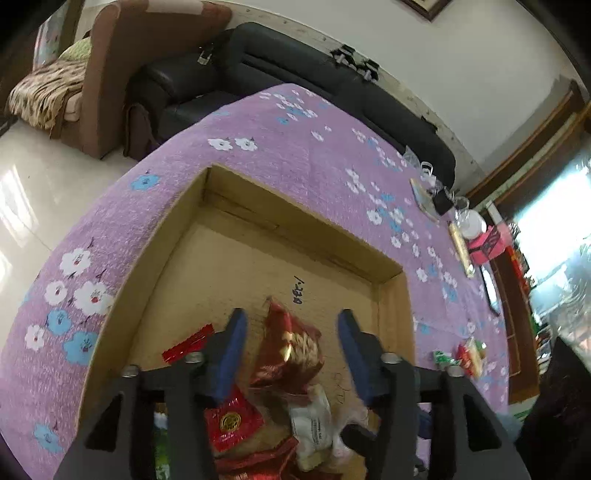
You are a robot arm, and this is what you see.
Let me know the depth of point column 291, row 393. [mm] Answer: 120 millimeters, roughly.
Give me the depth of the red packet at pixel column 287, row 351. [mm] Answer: About 114 millimeters.
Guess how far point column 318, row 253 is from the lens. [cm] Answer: Estimated at 20.3 centimeters.
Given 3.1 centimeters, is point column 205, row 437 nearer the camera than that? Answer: No
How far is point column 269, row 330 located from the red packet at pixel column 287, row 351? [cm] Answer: roughly 2.8 centimeters
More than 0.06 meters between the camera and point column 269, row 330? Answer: Yes
